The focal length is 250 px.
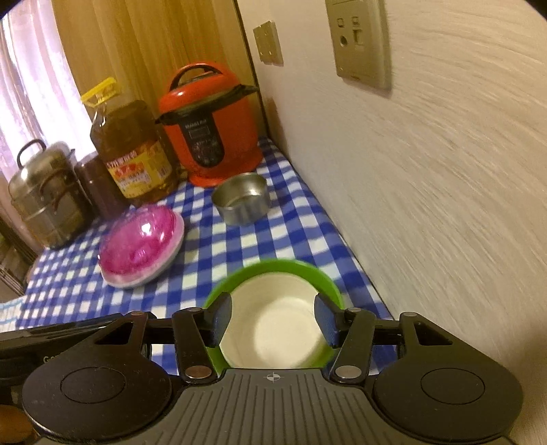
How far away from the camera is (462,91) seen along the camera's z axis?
0.096 meters

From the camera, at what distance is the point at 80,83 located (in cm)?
48.1

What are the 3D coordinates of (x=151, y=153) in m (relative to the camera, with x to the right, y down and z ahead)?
(-0.301, -0.205, 0.558)

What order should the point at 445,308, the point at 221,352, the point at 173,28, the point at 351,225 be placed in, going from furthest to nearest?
1. the point at 173,28
2. the point at 351,225
3. the point at 221,352
4. the point at 445,308

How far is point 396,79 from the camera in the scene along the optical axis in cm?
14.7

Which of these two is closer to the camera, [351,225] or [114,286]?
[351,225]

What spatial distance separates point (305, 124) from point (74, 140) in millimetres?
743

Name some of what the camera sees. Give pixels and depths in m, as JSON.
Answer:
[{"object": "white bowl", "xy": [273, 324], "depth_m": 0.295}, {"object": "green bowl", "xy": [300, 270], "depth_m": 0.282}]

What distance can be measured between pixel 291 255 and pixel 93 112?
0.712 m

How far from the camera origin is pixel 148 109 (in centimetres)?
53.9

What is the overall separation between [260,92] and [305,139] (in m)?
0.358

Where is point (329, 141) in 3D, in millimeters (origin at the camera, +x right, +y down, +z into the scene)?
(78, -132, 335)

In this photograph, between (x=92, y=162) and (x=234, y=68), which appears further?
(x=234, y=68)

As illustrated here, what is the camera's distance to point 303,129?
0.430 m

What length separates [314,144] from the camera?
0.404 m

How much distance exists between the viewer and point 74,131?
590 millimetres

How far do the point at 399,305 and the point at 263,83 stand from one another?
0.622 metres

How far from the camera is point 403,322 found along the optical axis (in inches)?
3.19
